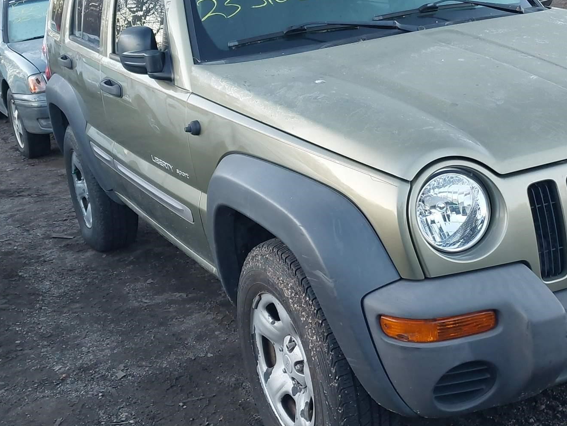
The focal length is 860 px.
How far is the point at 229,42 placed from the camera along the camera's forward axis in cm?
358

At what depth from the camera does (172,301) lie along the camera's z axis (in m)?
4.93

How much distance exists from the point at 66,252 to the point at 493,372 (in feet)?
13.4

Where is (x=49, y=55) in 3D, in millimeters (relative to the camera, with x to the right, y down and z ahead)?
(-1524, -1032, 5750)

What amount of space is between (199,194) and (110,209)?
2.05m

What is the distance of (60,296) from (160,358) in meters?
1.22

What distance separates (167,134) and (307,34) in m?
0.75

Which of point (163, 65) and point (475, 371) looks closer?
point (475, 371)

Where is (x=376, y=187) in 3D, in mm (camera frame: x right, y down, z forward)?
(273, -76, 2516)

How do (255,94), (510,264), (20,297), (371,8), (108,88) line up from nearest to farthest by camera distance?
(510,264) → (255,94) → (371,8) → (108,88) → (20,297)

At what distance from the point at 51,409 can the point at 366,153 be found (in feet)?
6.95

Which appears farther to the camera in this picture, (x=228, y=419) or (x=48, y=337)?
(x=48, y=337)

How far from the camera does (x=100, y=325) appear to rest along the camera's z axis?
477cm

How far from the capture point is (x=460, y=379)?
8.22 ft

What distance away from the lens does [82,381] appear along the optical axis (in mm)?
4161

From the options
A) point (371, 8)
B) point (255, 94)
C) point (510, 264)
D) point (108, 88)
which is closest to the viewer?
point (510, 264)

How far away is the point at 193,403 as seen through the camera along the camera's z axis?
12.5 ft

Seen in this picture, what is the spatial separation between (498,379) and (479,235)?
0.42 m

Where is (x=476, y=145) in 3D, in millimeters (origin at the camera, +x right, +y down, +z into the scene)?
(579, -203, 2543)

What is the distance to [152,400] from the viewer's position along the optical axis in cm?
388

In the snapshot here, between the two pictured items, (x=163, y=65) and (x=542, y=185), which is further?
(x=163, y=65)

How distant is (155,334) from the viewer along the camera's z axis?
4.54m

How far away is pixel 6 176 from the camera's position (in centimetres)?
845
